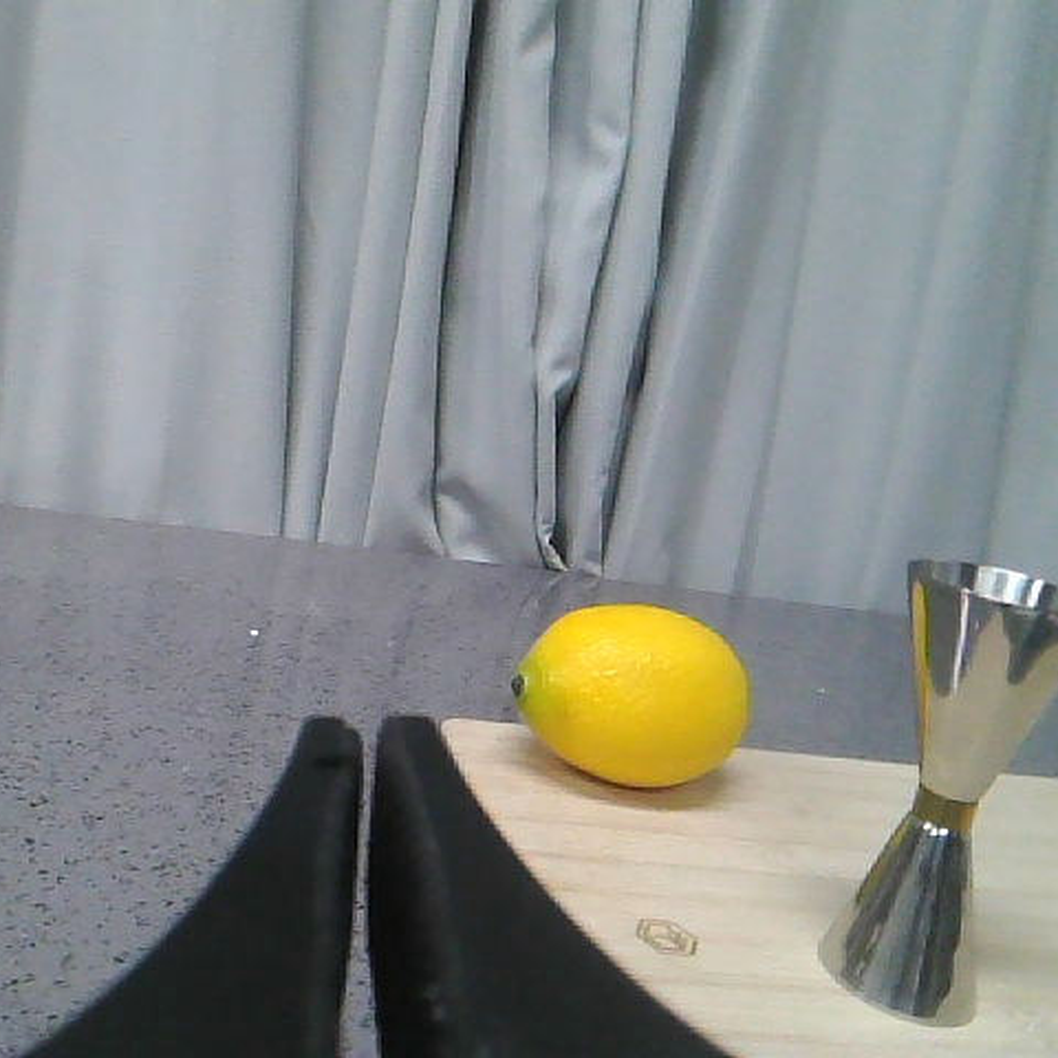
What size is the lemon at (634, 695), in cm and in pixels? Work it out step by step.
Real size: about 8.3 cm
Endpoints: (516, 695), (748, 695)
Size in pixels = 748 - 516 = 232 px
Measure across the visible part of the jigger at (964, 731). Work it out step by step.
Real size: about 12.4 cm
Endpoints: (899, 1011), (1002, 569)
Size in pixels = sqrt((1002 - 899)^2 + (1011 - 569)^2) = 454 px
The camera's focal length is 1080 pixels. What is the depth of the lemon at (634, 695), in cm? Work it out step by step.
Depth = focal length * real size / size in pixels = 1080 * 8.3 / 232 = 38.6 cm
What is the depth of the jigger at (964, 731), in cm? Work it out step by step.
Depth = focal length * real size / size in pixels = 1080 * 12.4 / 454 = 29.5 cm
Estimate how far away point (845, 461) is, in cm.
81.0
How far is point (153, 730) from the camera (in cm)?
43.0
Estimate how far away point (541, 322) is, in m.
0.729
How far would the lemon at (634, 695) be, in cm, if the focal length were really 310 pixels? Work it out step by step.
Depth = focal length * real size / size in pixels = 310 * 8.3 / 232 = 11.1 cm
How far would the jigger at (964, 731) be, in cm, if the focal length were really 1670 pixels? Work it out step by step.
Depth = focal length * real size / size in pixels = 1670 * 12.4 / 454 = 45.6 cm
